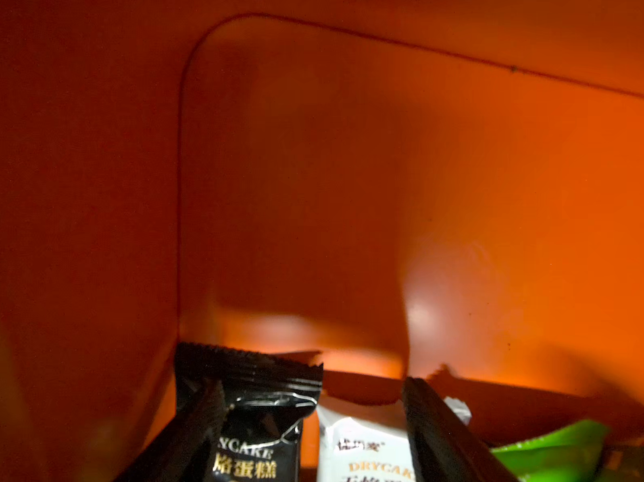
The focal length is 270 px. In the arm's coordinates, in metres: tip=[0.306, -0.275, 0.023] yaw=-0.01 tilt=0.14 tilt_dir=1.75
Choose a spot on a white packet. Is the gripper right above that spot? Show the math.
White packet: pixel (363, 437)
Spot straight below the gripper: (314, 393)
Error right in the image ≈ 0.017 m
Error up in the image ≈ -0.012 m
Image right, in the arm's axes = (cos(yaw), sin(yaw)) = (cos(-0.01), sin(-0.01)) = (1.000, -0.010)
Image up, in the arm's axes = (-sin(yaw), cos(yaw)) = (0.010, 1.000)
Move = error right * image right + error up * image up = 0.017 * (1.000, -0.010) + (-0.012) * (0.010, 1.000) = (0.017, -0.012) m
Target = tip + move = (0.306, -0.275) + (0.017, -0.012) = (0.323, -0.287) m
Length of the move = sqrt(0.017^2 + (-0.012)^2) = 0.021 m
Lined up (within 0.02 m)? 0.021 >= 0.02, so no
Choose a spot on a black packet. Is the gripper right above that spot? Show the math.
Black packet: pixel (272, 388)
Spot straight below the gripper: (314, 393)
Error right in the image ≈ -0.014 m
Error up in the image ≈ 0.005 m
Image right, in the arm's axes = (cos(yaw), sin(yaw)) = (cos(-0.01), sin(-0.01)) = (1.000, -0.010)
Image up, in the arm's axes = (-sin(yaw), cos(yaw)) = (0.010, 1.000)
Move = error right * image right + error up * image up = -0.014 * (1.000, -0.010) + 0.005 * (0.010, 1.000) = (-0.014, 0.005) m
Target = tip + move = (0.306, -0.275) + (-0.014, 0.005) = (0.292, -0.270) m
Length of the move = sqrt((-0.014)^2 + 0.005^2) = 0.015 m
Lined up (within 0.02 m)? 0.015 < 0.02, so yes
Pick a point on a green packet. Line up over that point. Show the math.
Green packet: pixel (557, 457)
Spot straight below the gripper: (314, 393)
Error right in the image ≈ 0.087 m
Error up in the image ≈ -0.022 m
Image right, in the arm's axes = (cos(yaw), sin(yaw)) = (cos(-0.01), sin(-0.01)) = (1.000, -0.010)
Image up, in the arm's axes = (-sin(yaw), cos(yaw)) = (0.010, 1.000)
Move = error right * image right + error up * image up = 0.087 * (1.000, -0.010) + (-0.022) * (0.010, 1.000) = (0.087, -0.023) m
Target = tip + move = (0.306, -0.275) + (0.087, -0.023) = (0.393, -0.298) m
Length of the move = sqrt(0.087^2 + (-0.023)^2) = 0.090 m
Already lined up (within 0.02 m)? 0.090 >= 0.02, so no
